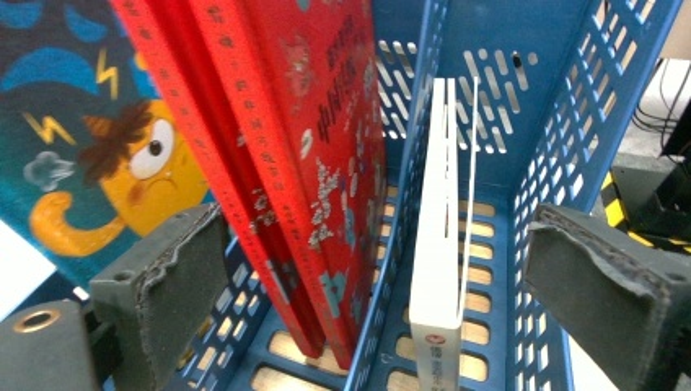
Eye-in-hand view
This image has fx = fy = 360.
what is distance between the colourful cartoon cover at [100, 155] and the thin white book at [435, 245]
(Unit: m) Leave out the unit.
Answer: 0.159
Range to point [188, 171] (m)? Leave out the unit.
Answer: 0.214
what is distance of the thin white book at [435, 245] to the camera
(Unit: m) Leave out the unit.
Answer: 0.132
